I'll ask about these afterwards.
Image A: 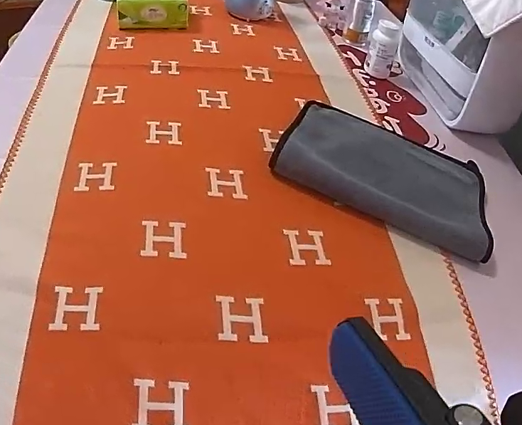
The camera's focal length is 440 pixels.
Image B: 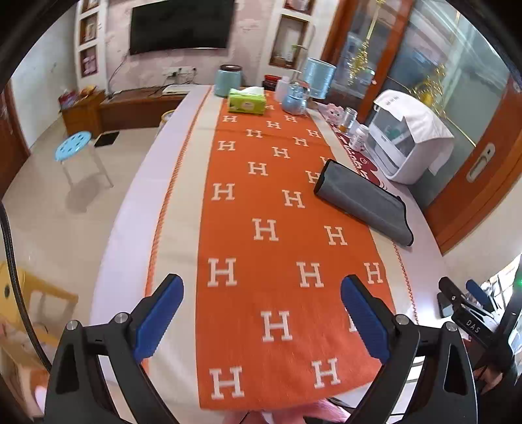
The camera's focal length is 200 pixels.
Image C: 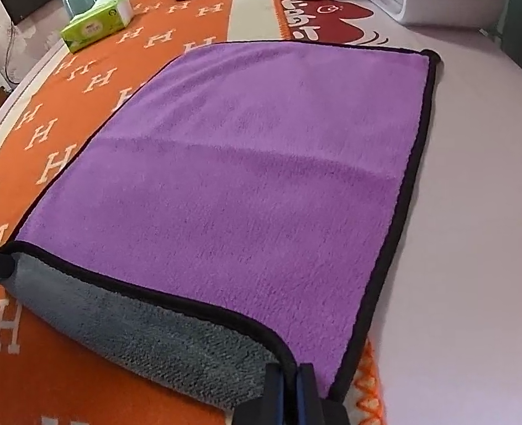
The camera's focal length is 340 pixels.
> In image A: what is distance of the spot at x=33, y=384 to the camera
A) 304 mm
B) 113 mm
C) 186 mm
A
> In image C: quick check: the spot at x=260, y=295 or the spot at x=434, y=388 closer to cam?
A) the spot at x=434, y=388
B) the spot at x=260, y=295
A
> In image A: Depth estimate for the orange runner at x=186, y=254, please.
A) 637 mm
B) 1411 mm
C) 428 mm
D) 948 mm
C
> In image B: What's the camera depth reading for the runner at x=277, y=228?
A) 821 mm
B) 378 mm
B
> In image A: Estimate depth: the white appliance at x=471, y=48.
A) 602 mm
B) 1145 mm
A
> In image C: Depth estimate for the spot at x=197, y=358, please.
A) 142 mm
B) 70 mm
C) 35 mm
A
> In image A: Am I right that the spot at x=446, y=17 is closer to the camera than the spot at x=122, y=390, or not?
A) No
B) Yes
A
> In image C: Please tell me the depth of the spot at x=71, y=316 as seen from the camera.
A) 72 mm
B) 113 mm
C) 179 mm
C
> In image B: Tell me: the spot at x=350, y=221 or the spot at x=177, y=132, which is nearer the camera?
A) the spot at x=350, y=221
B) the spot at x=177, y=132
A
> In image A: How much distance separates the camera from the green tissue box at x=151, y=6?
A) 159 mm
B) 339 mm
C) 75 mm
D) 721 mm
D
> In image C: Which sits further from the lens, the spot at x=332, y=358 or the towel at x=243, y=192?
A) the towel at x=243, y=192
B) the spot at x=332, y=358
A
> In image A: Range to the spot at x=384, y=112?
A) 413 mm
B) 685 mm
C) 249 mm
B
